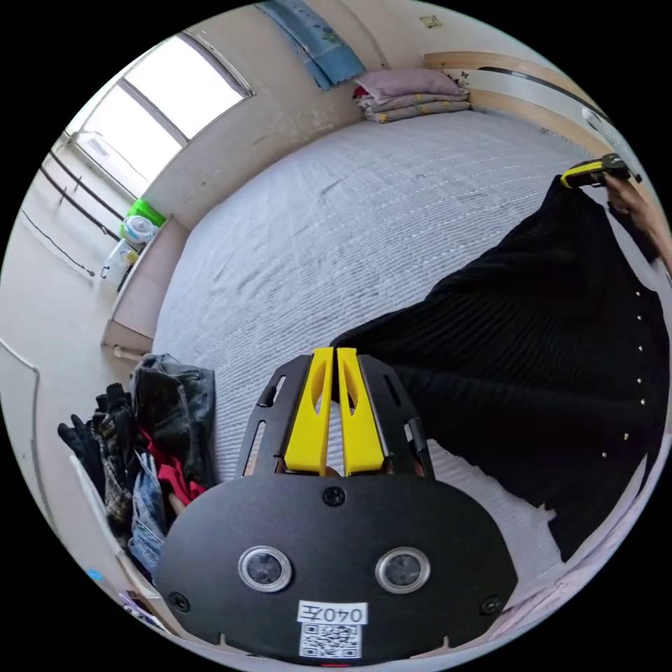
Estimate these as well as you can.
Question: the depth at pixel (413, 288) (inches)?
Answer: Approx. 11.0 inches.

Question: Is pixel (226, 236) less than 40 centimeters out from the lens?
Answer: No.

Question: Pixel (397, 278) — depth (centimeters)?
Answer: Approx. 29.8 centimeters.

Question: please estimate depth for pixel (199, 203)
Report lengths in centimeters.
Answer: Approx. 114.0 centimeters.

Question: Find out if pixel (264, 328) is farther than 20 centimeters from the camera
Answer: Yes.

